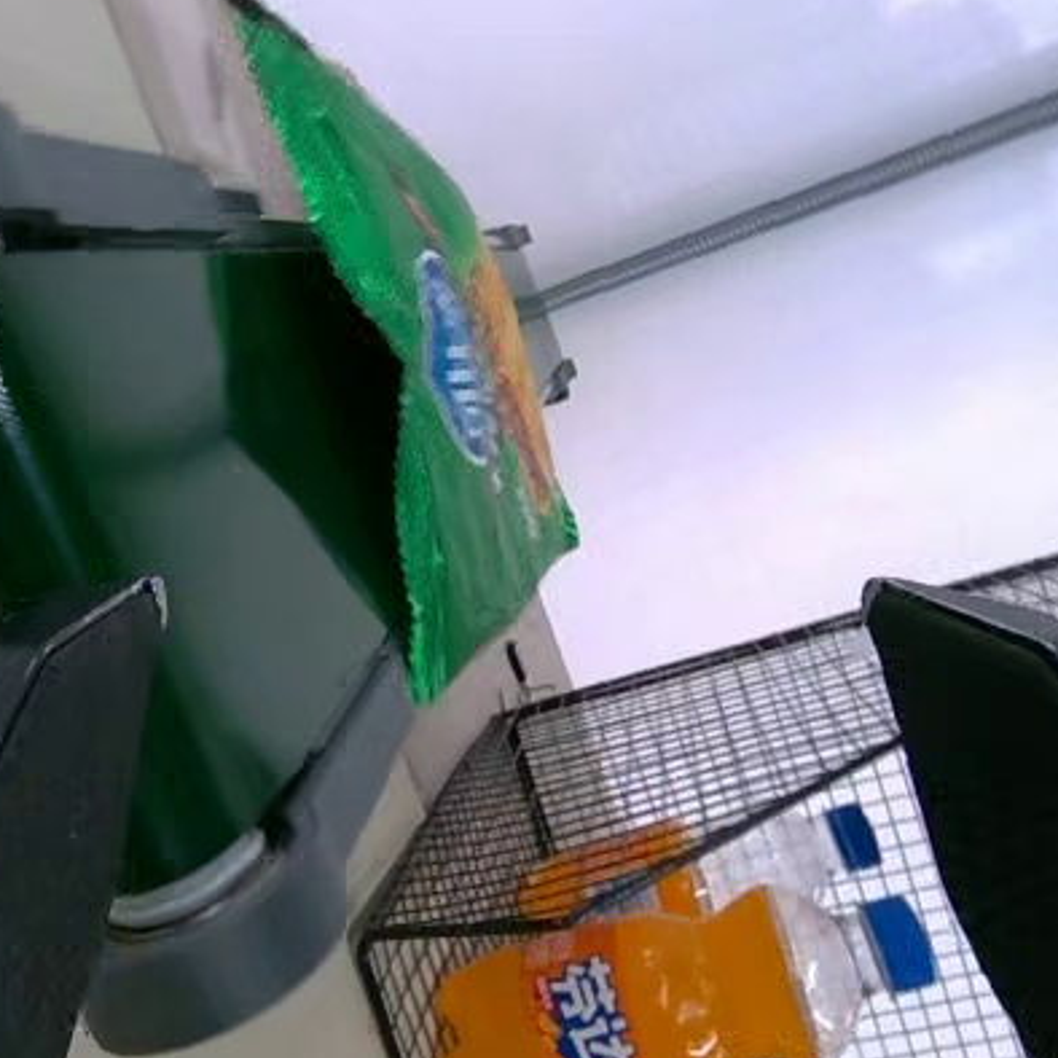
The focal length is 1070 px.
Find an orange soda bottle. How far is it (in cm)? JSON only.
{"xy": [597, 1021], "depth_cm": 33.8}
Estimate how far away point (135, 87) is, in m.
0.393
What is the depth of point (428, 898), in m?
0.390
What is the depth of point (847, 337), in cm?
86.0
